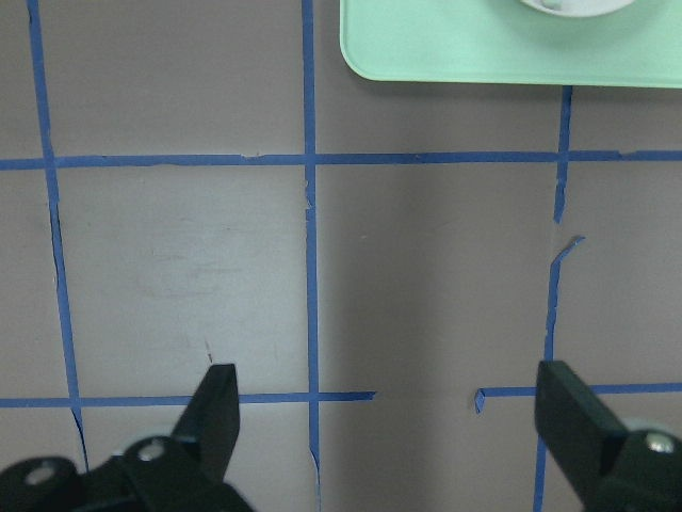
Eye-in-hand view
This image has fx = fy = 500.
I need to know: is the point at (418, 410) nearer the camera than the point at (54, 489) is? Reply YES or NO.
NO

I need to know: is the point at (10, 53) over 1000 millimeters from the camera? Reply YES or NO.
NO

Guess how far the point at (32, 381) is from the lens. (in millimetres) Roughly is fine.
488 millimeters

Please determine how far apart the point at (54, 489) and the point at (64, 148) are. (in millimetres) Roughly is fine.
437 millimeters

